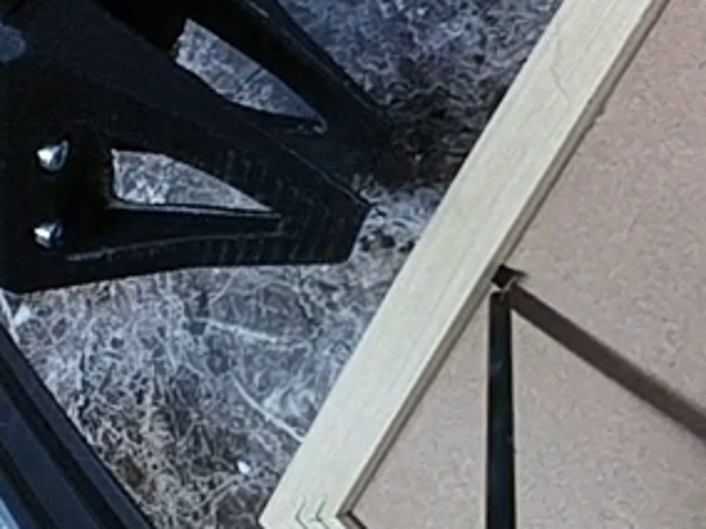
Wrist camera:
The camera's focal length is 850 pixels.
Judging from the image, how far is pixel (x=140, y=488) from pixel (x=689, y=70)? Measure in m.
0.210m
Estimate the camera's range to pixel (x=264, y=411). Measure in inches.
9.3in
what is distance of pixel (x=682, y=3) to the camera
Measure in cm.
15.5cm
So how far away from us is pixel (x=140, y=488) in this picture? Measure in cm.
26.9cm
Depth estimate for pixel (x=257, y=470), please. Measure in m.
0.237m
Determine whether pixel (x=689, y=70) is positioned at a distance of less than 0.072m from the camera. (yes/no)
No
